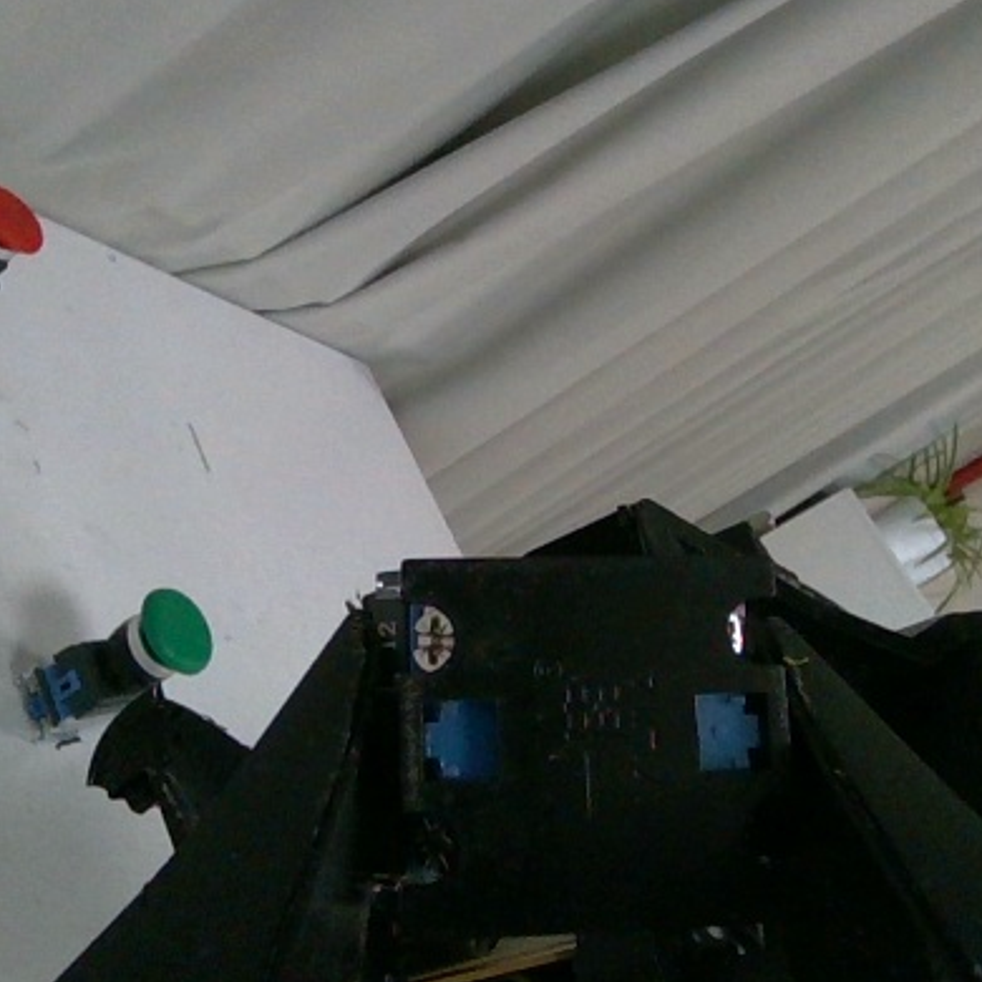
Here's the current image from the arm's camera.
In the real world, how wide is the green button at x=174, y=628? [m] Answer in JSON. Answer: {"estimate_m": 0.038}
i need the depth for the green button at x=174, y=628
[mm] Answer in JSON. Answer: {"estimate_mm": 417}
